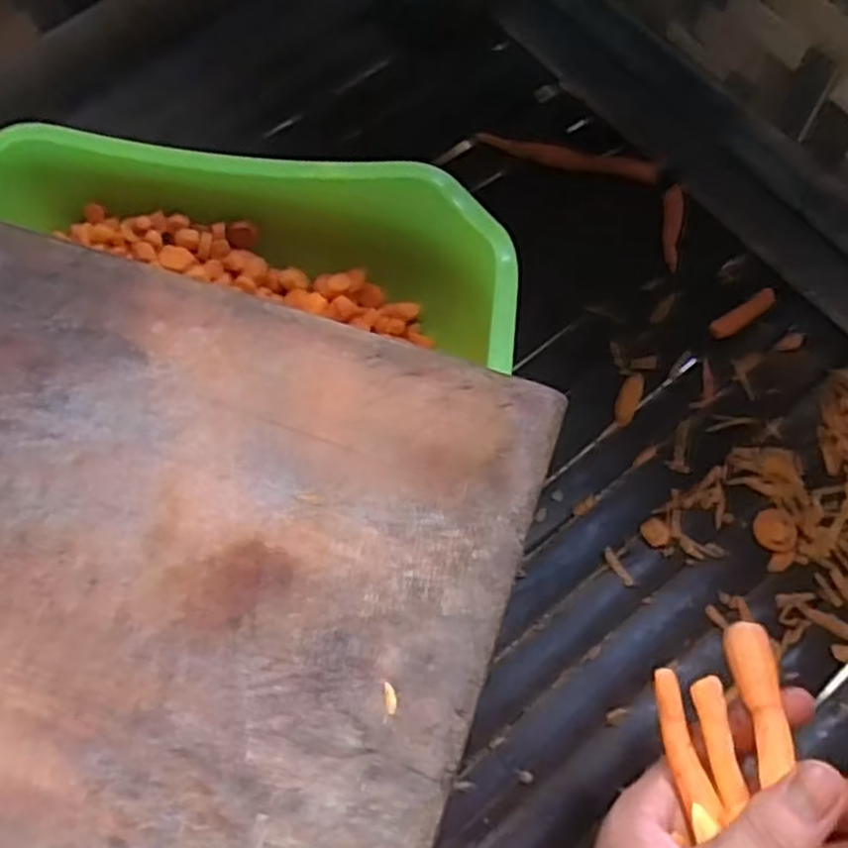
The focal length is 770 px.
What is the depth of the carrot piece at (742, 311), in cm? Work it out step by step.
Opposite edges: (711, 335), (775, 294)
Real size: about 4.4 cm
Size in pixels = sqrt((775 - 711)^2 + (335 - 294)^2) = 76 px
Distance from the camera = focal length * real size / size in pixels = 770 * 4.4 / 76 = 44.6 cm
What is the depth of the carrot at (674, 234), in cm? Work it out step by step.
Opposite edges: (674, 185), (671, 272)
Real size: about 5.2 cm
Size in pixels = sqrt((674 - 671)^2 + (272 - 185)^2) = 87 px
Distance from the camera = focal length * real size / size in pixels = 770 * 5.2 / 87 = 46.0 cm
